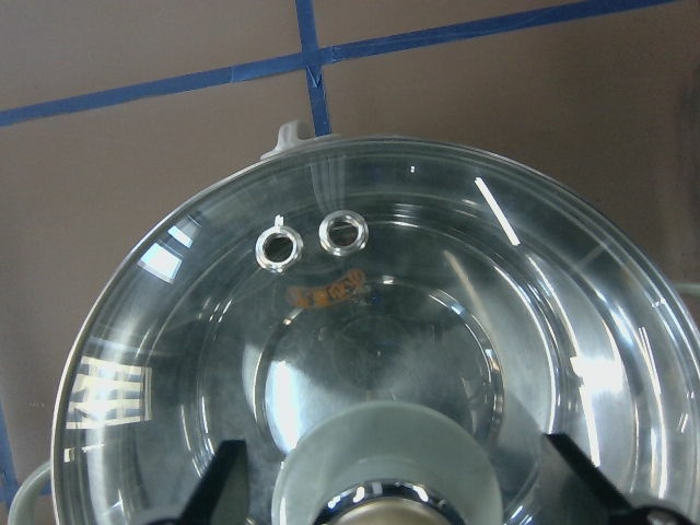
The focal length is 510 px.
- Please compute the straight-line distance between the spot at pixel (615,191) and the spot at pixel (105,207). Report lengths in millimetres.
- 313 millimetres
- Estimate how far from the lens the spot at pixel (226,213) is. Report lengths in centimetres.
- 19.0 centimetres
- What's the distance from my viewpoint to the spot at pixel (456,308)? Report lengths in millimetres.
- 269 millimetres
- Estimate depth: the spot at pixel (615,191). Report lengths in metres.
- 0.305 metres
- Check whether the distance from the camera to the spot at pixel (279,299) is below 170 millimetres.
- no
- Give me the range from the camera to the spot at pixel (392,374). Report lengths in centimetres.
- 27.6 centimetres
